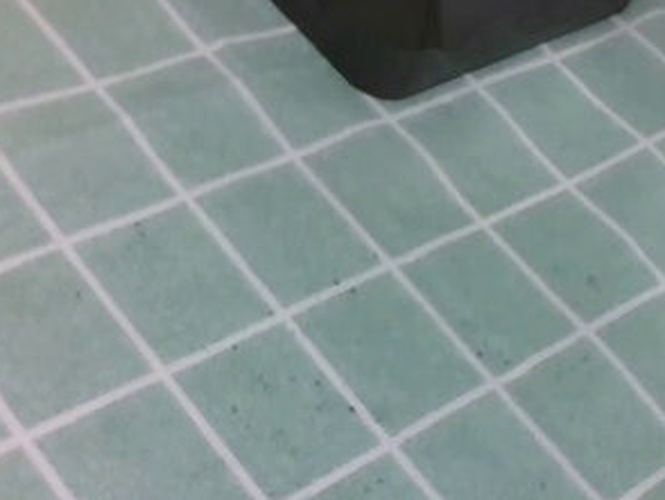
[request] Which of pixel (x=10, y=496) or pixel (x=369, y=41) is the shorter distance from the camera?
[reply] pixel (x=10, y=496)
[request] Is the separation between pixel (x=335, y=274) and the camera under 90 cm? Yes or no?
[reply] Yes.
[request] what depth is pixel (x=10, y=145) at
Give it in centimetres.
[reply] 40.6
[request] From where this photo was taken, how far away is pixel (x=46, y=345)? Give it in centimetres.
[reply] 36.5
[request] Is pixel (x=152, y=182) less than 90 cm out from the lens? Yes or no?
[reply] Yes.
